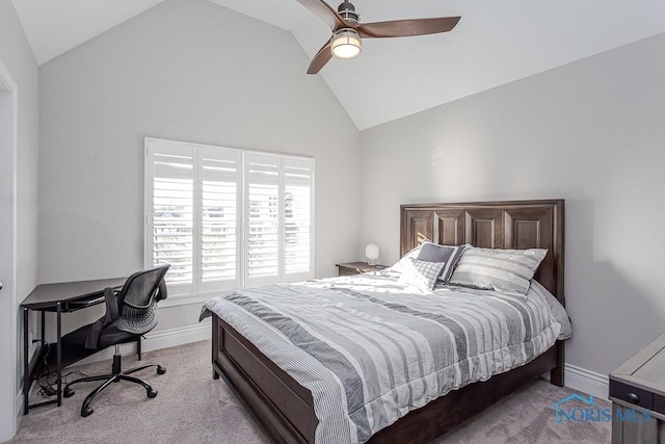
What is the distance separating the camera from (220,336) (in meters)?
2.77

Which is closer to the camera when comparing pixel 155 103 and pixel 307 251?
pixel 155 103

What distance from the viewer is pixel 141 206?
11.4 feet

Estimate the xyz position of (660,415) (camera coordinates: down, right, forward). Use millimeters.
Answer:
(603, 1022, 1069)

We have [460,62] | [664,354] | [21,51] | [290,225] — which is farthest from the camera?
[290,225]

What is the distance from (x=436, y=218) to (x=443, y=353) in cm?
220

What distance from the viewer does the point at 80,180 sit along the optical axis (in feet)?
10.4

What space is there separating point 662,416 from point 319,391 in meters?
1.15

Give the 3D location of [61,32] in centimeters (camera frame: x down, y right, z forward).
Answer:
(-153, -219, 278)

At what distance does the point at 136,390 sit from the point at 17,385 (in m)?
0.75

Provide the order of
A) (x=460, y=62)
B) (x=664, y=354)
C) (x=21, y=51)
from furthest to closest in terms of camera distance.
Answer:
(x=460, y=62), (x=21, y=51), (x=664, y=354)

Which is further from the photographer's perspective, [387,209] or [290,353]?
[387,209]

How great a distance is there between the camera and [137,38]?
3.43 meters

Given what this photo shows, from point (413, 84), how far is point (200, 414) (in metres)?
3.77

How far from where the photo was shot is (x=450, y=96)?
12.3 ft

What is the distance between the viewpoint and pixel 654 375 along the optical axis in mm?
1194

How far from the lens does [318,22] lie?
3.99 meters

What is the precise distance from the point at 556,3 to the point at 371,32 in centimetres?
140

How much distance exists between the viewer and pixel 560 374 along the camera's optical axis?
9.31 ft

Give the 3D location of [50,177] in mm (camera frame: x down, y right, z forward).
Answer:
(-396, -2499, 3039)

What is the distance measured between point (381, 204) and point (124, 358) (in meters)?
3.47

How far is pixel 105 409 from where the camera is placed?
2.46m
